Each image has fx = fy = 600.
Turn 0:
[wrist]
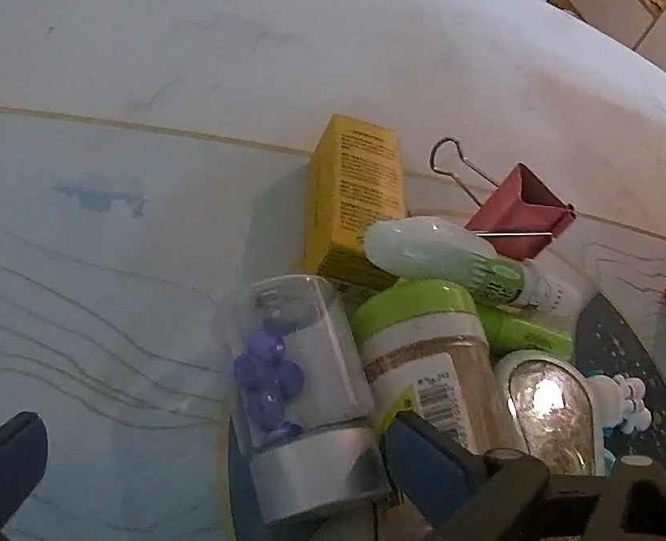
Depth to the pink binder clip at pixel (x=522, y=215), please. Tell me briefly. It's 245 mm away.
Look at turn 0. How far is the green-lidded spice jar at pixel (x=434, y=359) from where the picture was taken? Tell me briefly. Its depth is about 184 mm.
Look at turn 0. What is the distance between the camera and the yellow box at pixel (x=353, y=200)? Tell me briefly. Roughly 225 mm.
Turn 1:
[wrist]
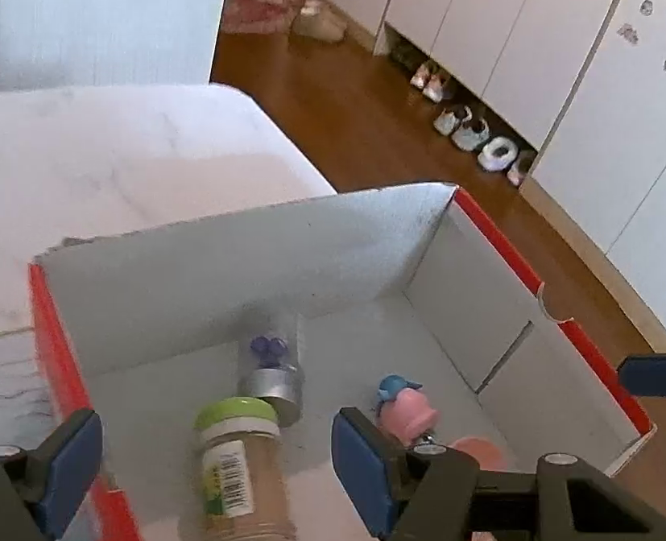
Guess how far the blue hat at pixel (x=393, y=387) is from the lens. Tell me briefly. Estimated at 372 mm.
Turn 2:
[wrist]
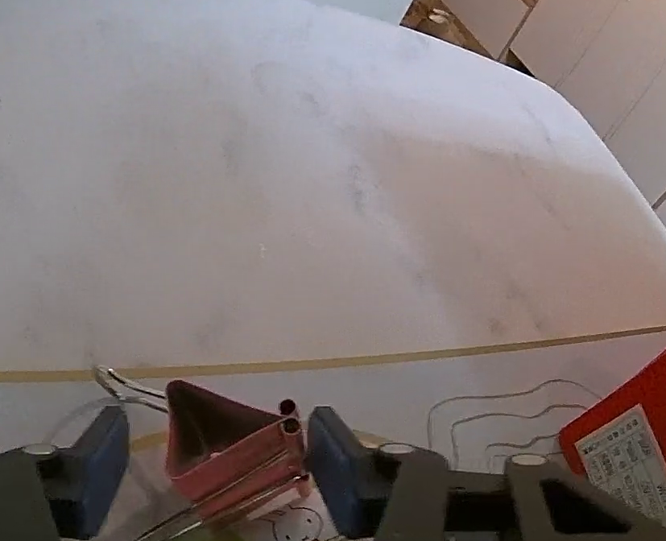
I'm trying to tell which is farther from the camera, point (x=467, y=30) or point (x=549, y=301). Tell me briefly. Point (x=467, y=30), it's more distant.
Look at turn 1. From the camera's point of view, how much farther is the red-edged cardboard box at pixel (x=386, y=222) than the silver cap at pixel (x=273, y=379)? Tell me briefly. The red-edged cardboard box at pixel (x=386, y=222) is 61 mm farther back.
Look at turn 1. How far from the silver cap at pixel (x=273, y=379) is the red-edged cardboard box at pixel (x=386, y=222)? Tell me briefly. Straight line: 130 mm.
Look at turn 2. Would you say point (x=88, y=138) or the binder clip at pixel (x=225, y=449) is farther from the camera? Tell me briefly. The more distant is point (x=88, y=138).
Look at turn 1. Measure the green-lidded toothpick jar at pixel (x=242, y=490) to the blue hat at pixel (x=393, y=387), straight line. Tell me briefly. About 127 mm apart.
